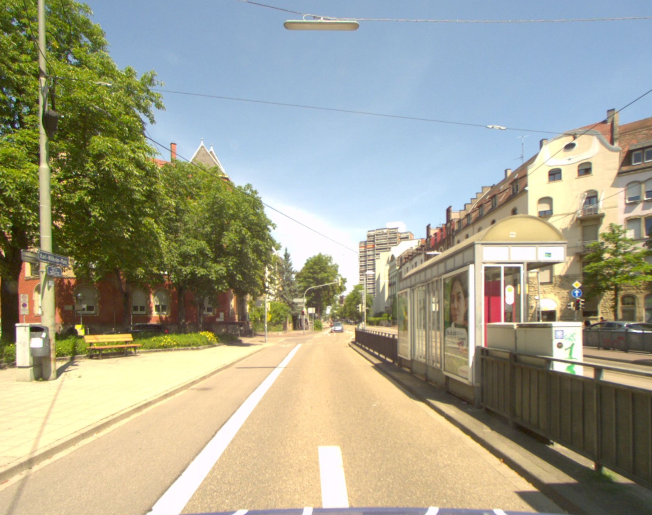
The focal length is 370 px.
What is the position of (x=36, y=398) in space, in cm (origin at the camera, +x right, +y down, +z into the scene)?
(-583, 280, 678)

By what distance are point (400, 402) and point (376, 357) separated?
7.97m

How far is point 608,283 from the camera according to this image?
120ft

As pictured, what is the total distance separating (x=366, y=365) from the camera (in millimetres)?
12777

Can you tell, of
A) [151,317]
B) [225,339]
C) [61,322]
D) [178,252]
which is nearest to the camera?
[178,252]

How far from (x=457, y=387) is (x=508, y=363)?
54.1 inches

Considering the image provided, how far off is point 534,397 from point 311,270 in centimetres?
5726

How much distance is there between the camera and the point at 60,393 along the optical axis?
7.37 metres

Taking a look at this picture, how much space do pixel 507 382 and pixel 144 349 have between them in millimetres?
14637

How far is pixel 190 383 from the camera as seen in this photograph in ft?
29.8

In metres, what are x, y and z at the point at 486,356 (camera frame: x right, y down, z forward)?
(2.50, 1.56, 5.77)

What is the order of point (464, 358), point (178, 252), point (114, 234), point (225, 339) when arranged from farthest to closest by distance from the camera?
point (225, 339)
point (178, 252)
point (114, 234)
point (464, 358)

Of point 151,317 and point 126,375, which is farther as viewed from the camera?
point 151,317

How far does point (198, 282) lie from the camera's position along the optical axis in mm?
21063

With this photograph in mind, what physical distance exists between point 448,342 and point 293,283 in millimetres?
51768

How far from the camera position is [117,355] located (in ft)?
44.1

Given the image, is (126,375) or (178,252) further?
(178,252)

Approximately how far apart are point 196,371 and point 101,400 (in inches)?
181

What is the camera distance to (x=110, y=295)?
32.2 meters

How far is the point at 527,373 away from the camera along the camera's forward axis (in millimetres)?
4338

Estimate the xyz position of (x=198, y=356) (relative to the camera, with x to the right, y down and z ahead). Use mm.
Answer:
(-5532, 4277, 15262)

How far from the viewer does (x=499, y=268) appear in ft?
19.0

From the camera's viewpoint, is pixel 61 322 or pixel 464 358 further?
pixel 61 322
